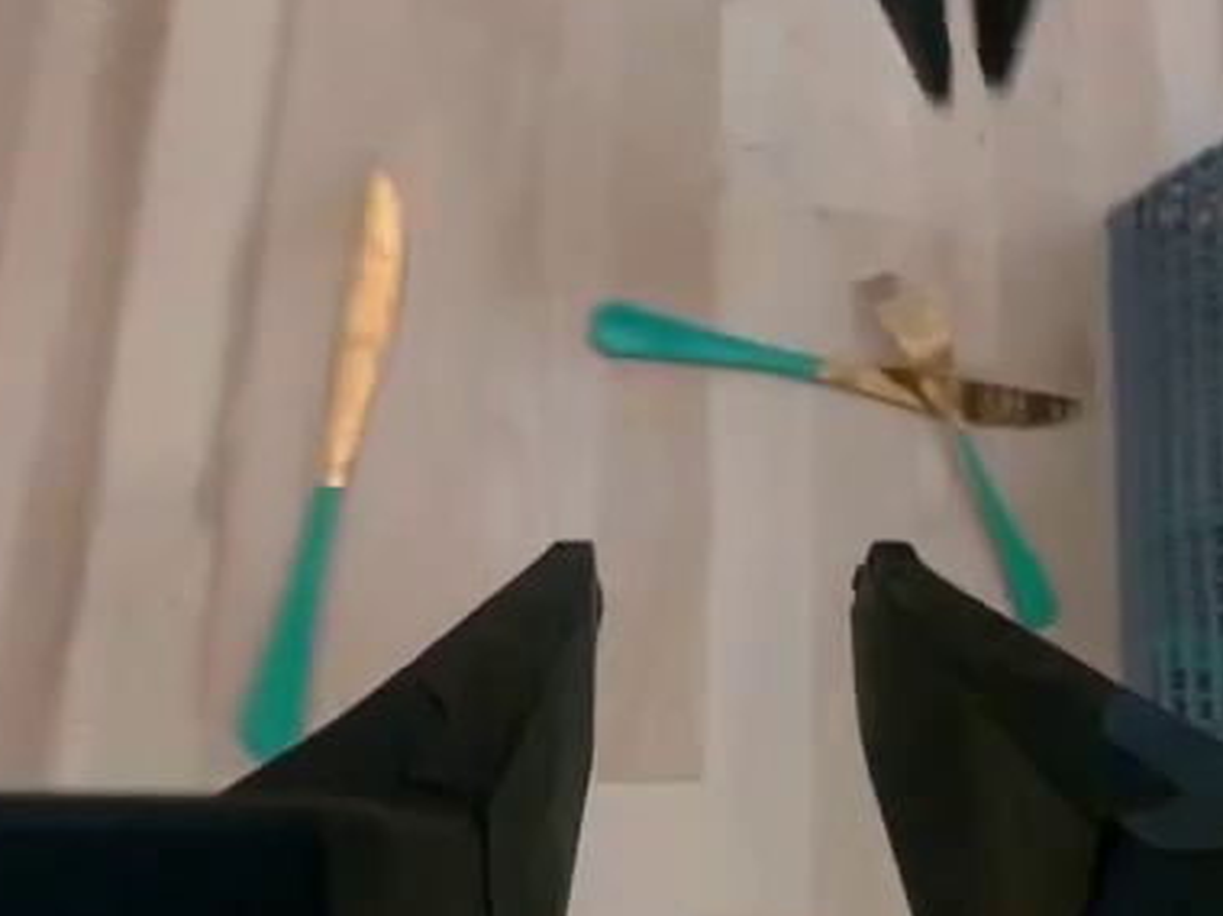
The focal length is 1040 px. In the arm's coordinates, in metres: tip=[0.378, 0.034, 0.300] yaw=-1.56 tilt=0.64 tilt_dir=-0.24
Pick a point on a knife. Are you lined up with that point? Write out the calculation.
Knife: at (282, 688)
Spot straight below the gripper: (511, 643)
Offset right in the picture ≈ -0.082 m
Offset up in the picture ≈ -0.017 m
Picture right, in the arm's axes = (cos(yaw), sin(yaw)) = (cos(-1.56), sin(-1.56)) = (0.011, -1.000)
Picture up, in the arm's axes = (-sin(yaw), cos(yaw)) = (1.000, 0.011)
Move = offset right × picture right + offset up × picture up = -0.082 × (0.011, -1.000) + (-0.017) × (1.000, 0.011) = (-0.018, 0.082) m
Goal = tip + move = (0.378, 0.034) + (-0.018, 0.082) = (0.360, 0.116) m
Length of the move = √((-0.018)² + 0.082²) = 0.084 m
Lined up (within 0.02 m)? 0.084 ≥ 0.02, so no
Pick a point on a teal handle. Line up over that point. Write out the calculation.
Teal handle: at (634, 333)
Spot straight below the gripper: (511, 643)
Offset right in the picture ≈ 0.046 m
Offset up in the picture ≈ 0.126 m
Picture right, in the arm's axes = (cos(yaw), sin(yaw)) = (cos(-1.56), sin(-1.56)) = (0.011, -1.000)
Picture up, in the arm's axes = (-sin(yaw), cos(yaw)) = (1.000, 0.011)
Move = offset right × picture right + offset up × picture up = 0.046 × (0.011, -1.000) + 0.126 × (1.000, 0.011) = (0.127, -0.045) m
Goal = tip + move = (0.378, 0.034) + (0.127, -0.045) = (0.505, -0.011) m
Length of the move = √(0.127² + (-0.045)²) = 0.135 m
Already lined up (within 0.02 m)? 0.135 ≥ 0.02, so no
